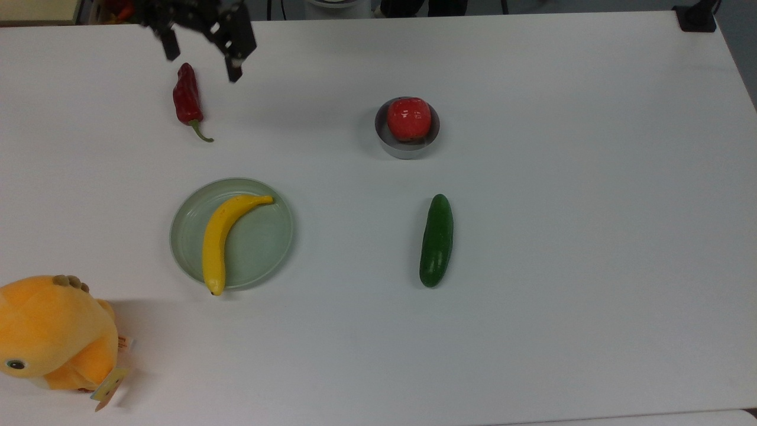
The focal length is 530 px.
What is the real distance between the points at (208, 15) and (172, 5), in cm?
4.4
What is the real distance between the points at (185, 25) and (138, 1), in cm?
6.2
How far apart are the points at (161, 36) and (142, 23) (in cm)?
2.5
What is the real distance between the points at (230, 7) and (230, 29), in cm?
2.4
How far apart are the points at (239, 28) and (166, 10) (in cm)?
8.9
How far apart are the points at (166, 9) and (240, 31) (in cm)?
8.9
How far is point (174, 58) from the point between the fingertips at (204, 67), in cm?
4.3
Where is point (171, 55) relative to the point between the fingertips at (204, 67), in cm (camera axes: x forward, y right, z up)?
-0.2, -4.2, 1.5
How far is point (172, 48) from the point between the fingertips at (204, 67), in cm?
4.5
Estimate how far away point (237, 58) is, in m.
0.63
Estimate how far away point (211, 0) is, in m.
0.58
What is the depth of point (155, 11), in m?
0.65
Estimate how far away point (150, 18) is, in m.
0.64
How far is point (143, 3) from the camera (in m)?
0.62
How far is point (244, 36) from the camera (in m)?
0.61
